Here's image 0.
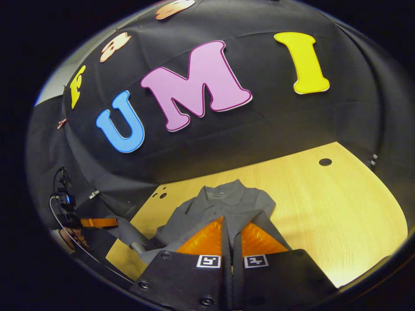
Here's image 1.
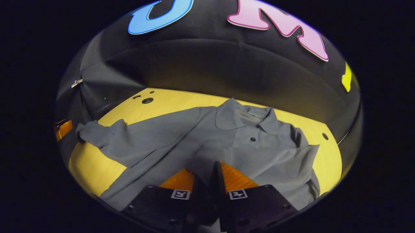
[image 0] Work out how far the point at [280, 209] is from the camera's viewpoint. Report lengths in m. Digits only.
0.341

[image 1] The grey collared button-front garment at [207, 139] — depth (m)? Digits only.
0.245

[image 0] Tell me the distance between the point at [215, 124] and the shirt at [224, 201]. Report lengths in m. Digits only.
0.333

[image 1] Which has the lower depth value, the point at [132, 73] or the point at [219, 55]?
point at [219, 55]

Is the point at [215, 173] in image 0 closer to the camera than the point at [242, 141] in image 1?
No.

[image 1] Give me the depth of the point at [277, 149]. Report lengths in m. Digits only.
0.210

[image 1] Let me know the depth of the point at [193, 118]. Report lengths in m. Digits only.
0.307

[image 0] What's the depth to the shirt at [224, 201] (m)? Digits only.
0.494

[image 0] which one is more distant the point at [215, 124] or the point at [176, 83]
point at [215, 124]

